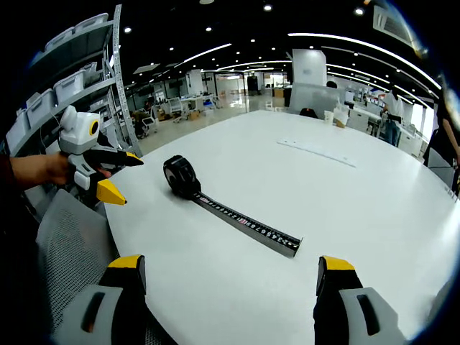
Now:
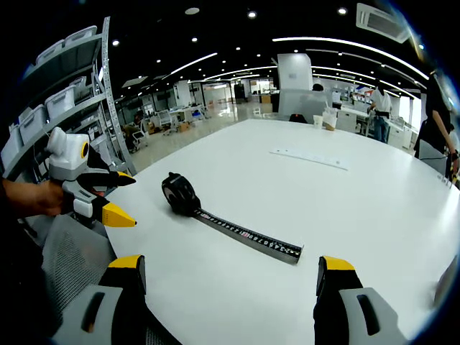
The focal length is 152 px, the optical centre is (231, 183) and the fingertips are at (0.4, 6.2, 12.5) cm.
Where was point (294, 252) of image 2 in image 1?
[292, 244]
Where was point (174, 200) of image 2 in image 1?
[174, 181]
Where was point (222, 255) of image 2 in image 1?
[217, 241]
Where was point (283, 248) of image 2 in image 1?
[281, 239]
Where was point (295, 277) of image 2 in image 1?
[291, 271]
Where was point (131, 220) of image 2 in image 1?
[121, 198]
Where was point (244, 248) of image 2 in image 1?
[241, 235]
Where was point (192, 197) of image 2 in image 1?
[192, 179]
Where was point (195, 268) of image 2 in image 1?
[189, 252]
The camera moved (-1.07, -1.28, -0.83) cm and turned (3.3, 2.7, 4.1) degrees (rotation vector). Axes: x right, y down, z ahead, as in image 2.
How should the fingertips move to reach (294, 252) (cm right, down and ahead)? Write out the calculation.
In image 1: (292, 244)
Lens distortion: too large to triangulate
Depth by eye ≈ 20.5 cm
Right of the camera ≈ 9.7 cm
Down from the camera ≈ 10.7 cm
From the fingertips = (right, down, depth) - fingertips = (9.7, 10.7, 20.5) - (0.4, 6.2, 12.5) = (9.3, 4.5, 8.0) cm
Between the fingers? no
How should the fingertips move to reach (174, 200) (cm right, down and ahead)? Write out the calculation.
In image 1: (174, 181)
Lens distortion: small
With the camera's turn undone = (174, 181) rotated by (-3.3, -2.7, -4.1) degrees = (166, 194)
Disparity in x = 166 - 174 = -8 px, too small to triangulate
Depth by eye ≈ 31.8 cm
Right of the camera ≈ -12.7 cm
Down from the camera ≈ 3.7 cm
From the fingertips = (right, down, depth) - fingertips = (-12.7, 3.7, 31.8) - (0.4, 6.2, 12.5) = (-13.1, -2.5, 19.3) cm
Between the fingers? no
